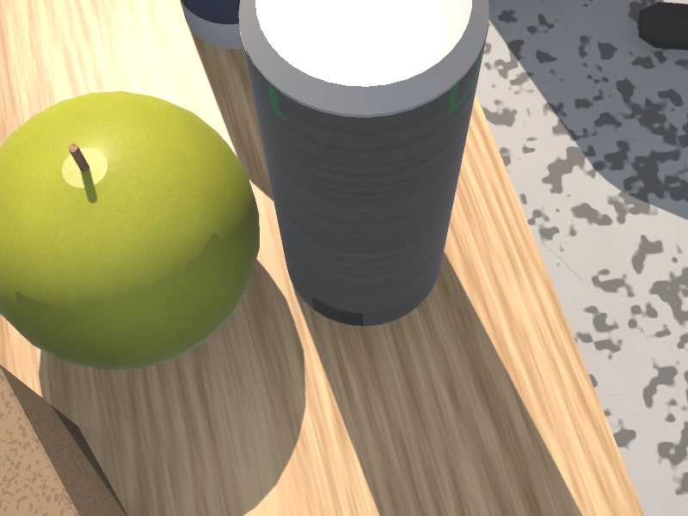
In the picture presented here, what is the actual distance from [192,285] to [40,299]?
0.040 m

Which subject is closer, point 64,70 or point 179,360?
point 179,360

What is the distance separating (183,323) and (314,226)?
4.8 centimetres

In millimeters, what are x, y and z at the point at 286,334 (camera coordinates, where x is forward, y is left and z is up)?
(296, 19, -26)

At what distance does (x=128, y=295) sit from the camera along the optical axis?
0.234 metres

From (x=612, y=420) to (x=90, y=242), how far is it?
0.556 ft

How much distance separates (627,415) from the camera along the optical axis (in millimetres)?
283

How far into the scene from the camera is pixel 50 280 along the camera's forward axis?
23.2cm

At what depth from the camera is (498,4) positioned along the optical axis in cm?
35.1

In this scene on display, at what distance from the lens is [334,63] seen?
0.178m

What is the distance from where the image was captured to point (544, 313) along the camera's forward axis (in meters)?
0.297

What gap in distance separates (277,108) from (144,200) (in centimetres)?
6.1

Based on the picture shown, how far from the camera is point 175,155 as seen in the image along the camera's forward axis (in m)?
0.242

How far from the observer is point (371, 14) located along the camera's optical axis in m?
0.182

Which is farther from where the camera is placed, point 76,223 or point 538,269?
point 538,269

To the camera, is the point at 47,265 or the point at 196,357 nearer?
the point at 47,265

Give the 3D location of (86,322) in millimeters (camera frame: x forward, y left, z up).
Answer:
(237, 69, -17)
